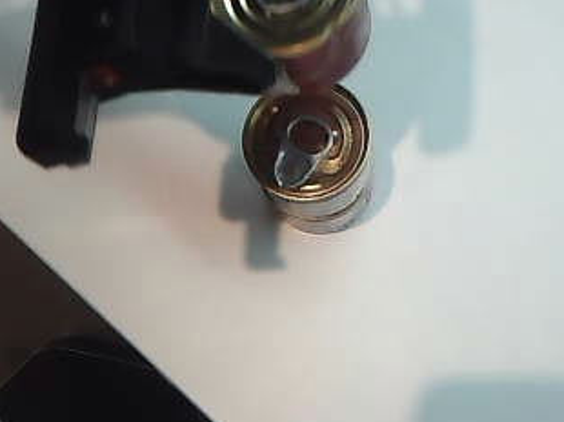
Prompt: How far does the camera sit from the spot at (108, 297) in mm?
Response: 416 millimetres

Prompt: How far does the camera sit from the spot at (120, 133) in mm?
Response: 435 millimetres

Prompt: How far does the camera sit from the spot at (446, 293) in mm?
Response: 399 millimetres

